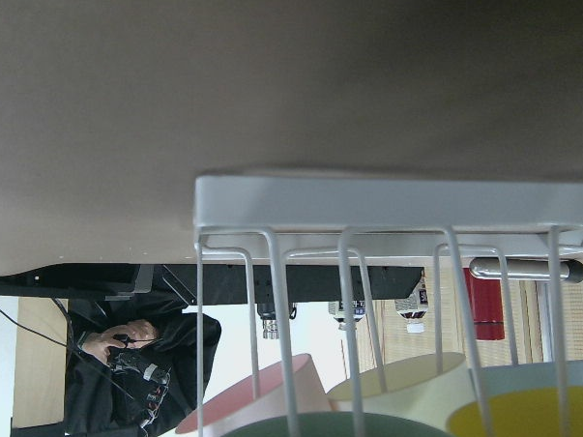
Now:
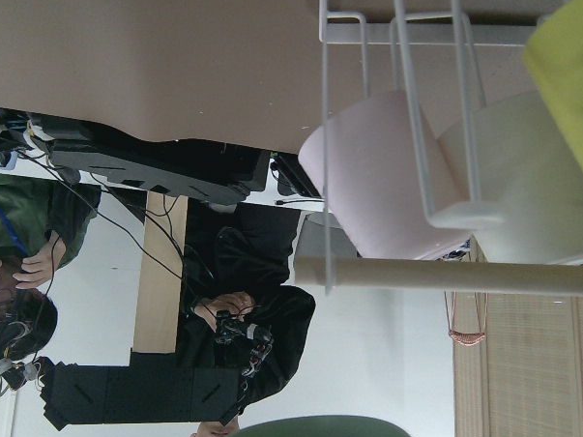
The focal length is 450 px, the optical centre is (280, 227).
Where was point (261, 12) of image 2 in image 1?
[117, 231]
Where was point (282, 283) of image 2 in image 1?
[184, 311]
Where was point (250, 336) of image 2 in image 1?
[148, 378]
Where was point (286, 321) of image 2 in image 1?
[189, 350]
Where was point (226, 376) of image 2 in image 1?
[124, 436]
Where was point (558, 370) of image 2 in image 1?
hidden
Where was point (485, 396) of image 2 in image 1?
hidden
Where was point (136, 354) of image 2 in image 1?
[17, 430]
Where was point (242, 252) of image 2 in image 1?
hidden
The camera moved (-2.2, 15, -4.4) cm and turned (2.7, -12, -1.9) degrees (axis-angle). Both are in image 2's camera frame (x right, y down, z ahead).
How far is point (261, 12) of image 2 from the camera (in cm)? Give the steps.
In image 1: (117, 231)
Lens distortion: small
With the camera's turn undone = (117, 231) rotated by (-2.7, 12, 1.9) degrees = (217, 248)
Parallax in y = 248 - 12 = 236 px
Pixels from centre = 248 - 227 = 21 px
Depth = (focal length * move down - pixels from centre * move ahead) / parallax = (450 * 15 - 21 * (-4.4)) / 236 = (6750 - (-92.4)) / 236 = 6842.4 / 236 = 29.0 cm
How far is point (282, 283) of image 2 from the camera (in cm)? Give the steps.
In image 1: (184, 311)
Lens distortion: small
With the camera's turn undone = (184, 311) rotated by (-2.7, 12, 1.9) degrees = (276, 329)
Parallax in y = 329 - 283 = 46 px
Pixels from centre = 329 - 227 = 102 px
Depth = (focal length * move down - pixels from centre * move ahead) / parallax = (450 * 15 - 102 * (-4.4)) / 46 = (6750 - (-448.8)) / 46 = 7198.8 / 46 = 156.5 cm
